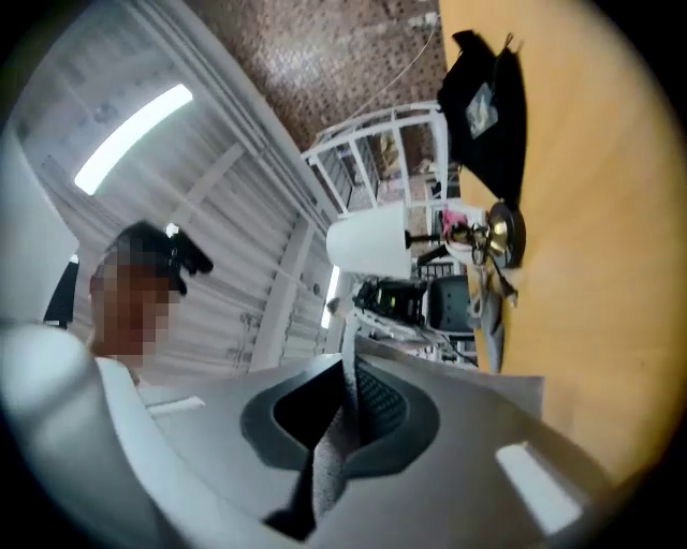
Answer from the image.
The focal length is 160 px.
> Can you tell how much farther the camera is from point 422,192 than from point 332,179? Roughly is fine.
0.4 m
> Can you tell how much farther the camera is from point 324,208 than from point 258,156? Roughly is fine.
1.4 m
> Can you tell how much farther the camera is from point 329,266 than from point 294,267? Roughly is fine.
1.4 m
